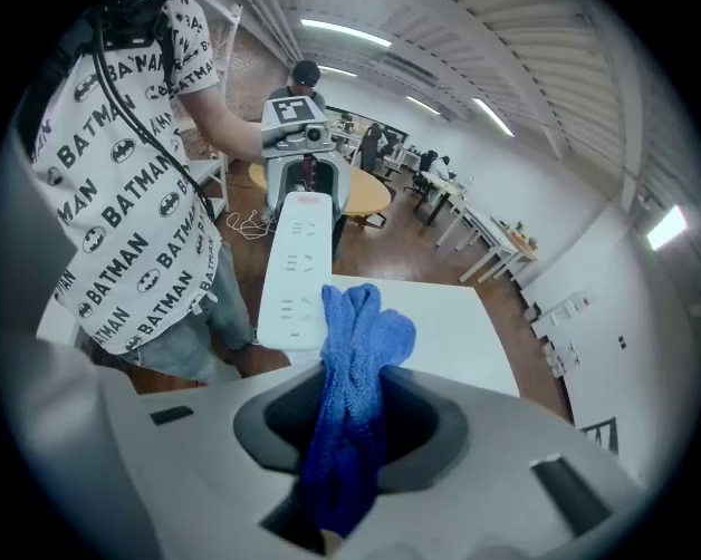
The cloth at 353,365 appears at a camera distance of 9.2 cm.
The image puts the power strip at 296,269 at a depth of 13.3 cm.
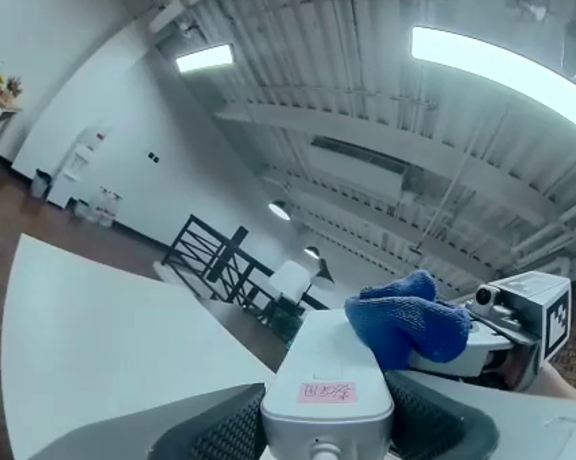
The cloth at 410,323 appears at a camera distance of 9.6 cm.
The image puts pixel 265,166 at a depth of 505.8 cm.
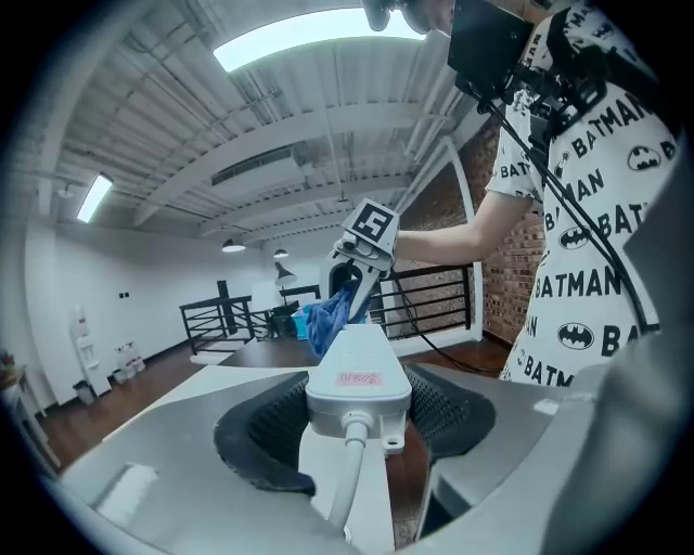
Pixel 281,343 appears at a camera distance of 86.3 cm.
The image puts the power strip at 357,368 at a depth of 9.6 cm.
